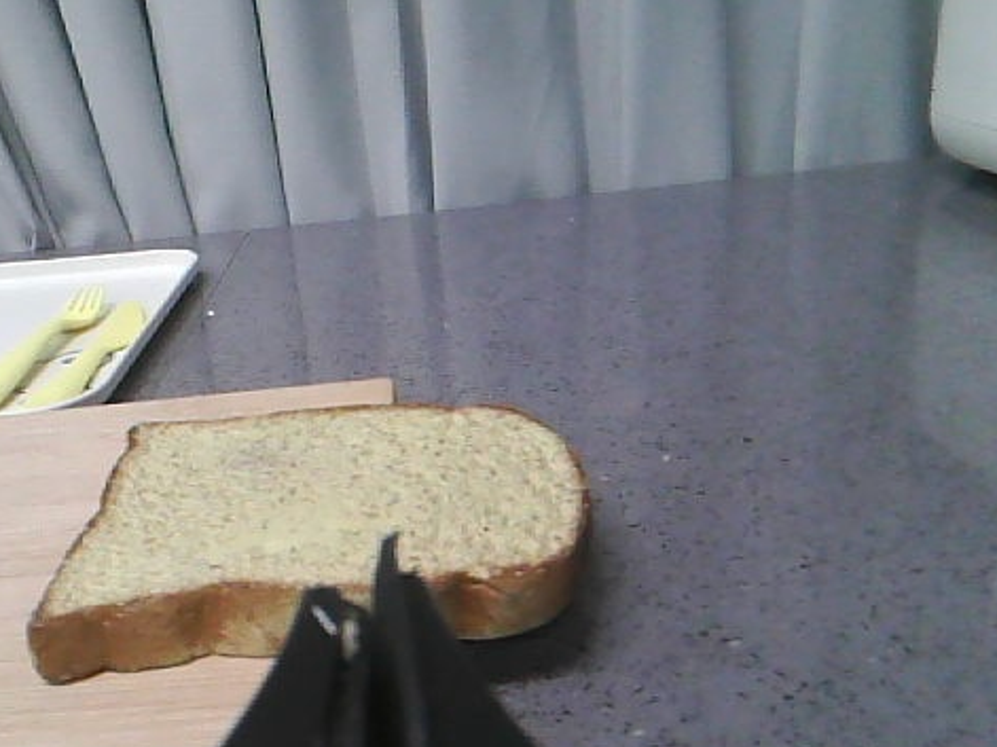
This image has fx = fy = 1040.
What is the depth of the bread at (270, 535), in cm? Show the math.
Actual size ≈ 13.9 cm
Endpoints: (66, 557), (586, 503)
Apparent size = √((586 - 66)² + (557 - 503)²) = 523 px
Depth = focal length · actual size / apparent size = 1040 · 13.9 / 523 = 27.6 cm
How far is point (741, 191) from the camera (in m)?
0.705
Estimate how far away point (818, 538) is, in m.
0.304
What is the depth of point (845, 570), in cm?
28.8
